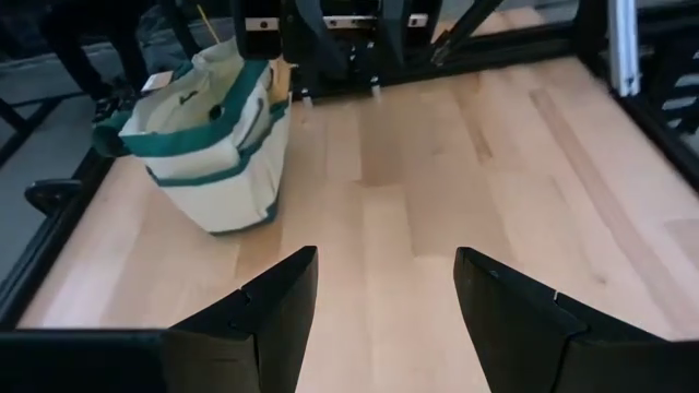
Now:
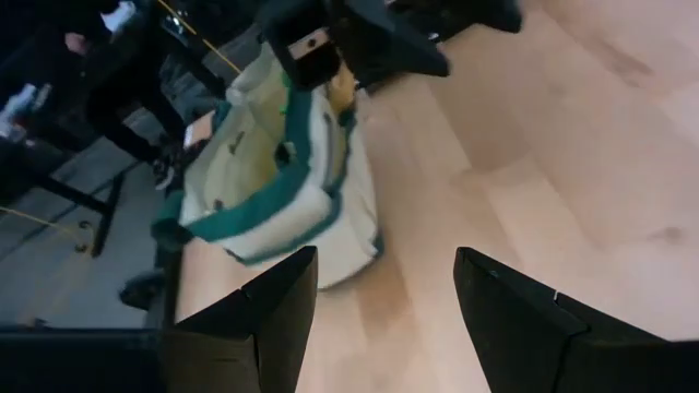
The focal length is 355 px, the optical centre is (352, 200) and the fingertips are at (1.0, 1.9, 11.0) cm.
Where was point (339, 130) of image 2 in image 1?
[267, 115]
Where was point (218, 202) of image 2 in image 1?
[154, 132]
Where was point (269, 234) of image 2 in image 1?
[183, 165]
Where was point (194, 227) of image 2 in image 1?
[128, 140]
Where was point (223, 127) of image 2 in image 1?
[180, 80]
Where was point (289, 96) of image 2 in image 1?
[238, 74]
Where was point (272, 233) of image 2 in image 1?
[186, 165]
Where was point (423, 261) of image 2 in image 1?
[299, 235]
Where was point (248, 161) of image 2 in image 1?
[190, 113]
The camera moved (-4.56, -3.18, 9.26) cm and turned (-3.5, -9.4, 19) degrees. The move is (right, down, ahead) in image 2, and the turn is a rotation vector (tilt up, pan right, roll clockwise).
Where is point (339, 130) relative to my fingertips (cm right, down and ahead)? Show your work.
Match in image 1: (267, 115)
Lens distortion: small
Without the rotation = (267, 115) rotated by (3.5, 9.4, -19) degrees = (299, 118)
Disparity in x = 299 − 339 = -40 px
Pixels from centre = 299 − 352 = -53 px
Depth = (focal length × move right − pixels from centre × move ahead) ÷ disparity = (355 × (-4.56) − (-53) × 9.26) ÷ (-40) = (-1618.8 − (-490.78)) ÷ (-40) = -1128.02 ÷ (-40) = 28.2 cm
Right of the camera = (x − centre x) × depth ÷ focal length = (339 − 352) × 28.2 ÷ 355 = -1.0 cm
Down from the camera = (y − centre y) × depth ÷ focal length = (130 − 200) × 28.2 ÷ 355 = -5.6 cm
From the fingertips = (right, down, depth) − fingertips = (-1.0, -5.6, 28.2) − (1.0, 1.9, 11.0) = (-2.0, -7.5, 17.2) cm
Between the fingers? no
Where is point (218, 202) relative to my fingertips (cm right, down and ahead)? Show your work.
Match in image 1: (154, 132)
Lens distortion: small
Without the rotation = (154, 132) rotated by (3.5, 9.4, -19) degrees = (209, 170)
Disparity in y = 170 − 202 = -32 px
Pixels from centre = 170 − 200 = -30 px
Depth = (focal length × move down − pixels from centre × move ahead) ÷ disparity = (355 × (-3.18) − (-30) × 9.26) ÷ (-32) = (-1128.9 − (-277.8)) ÷ (-32) = -851.1 ÷ (-32) = 26.6 cm
Right of the camera = (x − centre x) × depth ÷ focal length = (218 − 352) × 26.6 ÷ 355 = -10.0 cm
Down from the camera = (y − centre y) × depth ÷ focal length = (202 − 200) × 26.6 ÷ 355 = 0.1 cm
From the fingertips = (right, down, depth) − fingertips = (-10.0, 0.1, 26.6) − (1.0, 1.9, 11.0) = (-11.0, -1.8, 15.6) cm
Between the fingers? no
